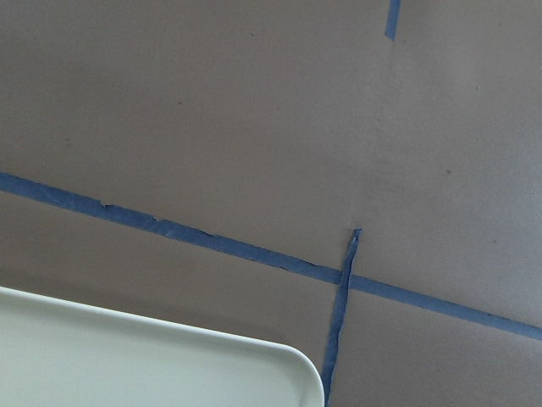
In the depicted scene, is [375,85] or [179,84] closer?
[179,84]

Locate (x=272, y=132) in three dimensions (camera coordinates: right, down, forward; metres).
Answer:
(0.001, -0.051, 0.277)

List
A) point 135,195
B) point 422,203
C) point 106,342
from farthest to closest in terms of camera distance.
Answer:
point 422,203 → point 135,195 → point 106,342

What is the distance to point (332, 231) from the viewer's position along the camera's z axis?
0.920 ft

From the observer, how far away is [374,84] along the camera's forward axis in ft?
1.037

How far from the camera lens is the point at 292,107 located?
0.940 feet

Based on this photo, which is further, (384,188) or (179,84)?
(384,188)

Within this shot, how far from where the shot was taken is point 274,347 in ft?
0.796

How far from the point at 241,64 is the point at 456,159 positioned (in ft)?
0.639

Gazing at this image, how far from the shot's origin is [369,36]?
0.323 metres

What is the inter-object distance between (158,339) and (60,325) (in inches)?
2.06

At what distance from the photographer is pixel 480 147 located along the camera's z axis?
345 mm

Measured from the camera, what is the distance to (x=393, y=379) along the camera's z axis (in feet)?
0.910

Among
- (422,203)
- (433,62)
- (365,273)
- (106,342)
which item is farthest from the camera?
(433,62)

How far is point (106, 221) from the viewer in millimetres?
230

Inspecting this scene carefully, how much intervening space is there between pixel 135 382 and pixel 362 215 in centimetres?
18.4

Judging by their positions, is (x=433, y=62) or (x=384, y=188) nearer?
(x=384, y=188)

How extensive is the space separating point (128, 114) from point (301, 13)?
0.512 feet

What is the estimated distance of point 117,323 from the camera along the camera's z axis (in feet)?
0.718

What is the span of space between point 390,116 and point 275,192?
121 millimetres

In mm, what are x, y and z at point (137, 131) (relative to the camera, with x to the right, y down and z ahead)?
(-83, -46, 245)

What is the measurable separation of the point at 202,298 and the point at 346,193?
12.7cm

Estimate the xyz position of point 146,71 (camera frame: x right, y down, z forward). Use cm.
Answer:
(-8.1, -8.6, 25.3)
